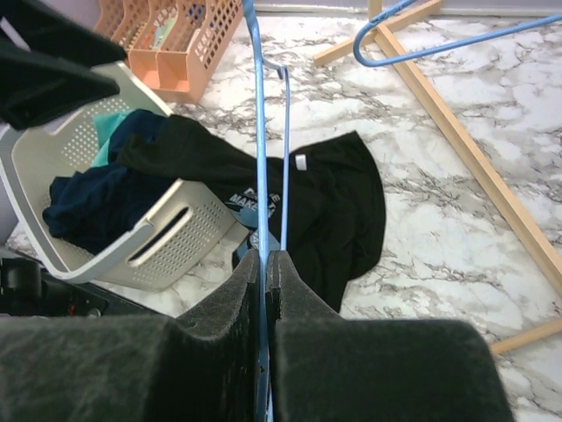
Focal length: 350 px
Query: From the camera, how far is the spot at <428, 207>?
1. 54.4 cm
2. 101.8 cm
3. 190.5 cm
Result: 1
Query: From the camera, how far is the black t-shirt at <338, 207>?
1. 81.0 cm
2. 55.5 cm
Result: 2
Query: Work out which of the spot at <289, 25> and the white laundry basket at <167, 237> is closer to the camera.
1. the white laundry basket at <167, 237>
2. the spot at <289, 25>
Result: 1
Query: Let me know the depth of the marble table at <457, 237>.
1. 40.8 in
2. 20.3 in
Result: 2
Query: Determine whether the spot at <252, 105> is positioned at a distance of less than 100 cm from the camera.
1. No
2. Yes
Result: 2
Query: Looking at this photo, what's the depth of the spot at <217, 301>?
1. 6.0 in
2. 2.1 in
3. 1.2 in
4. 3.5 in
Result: 4
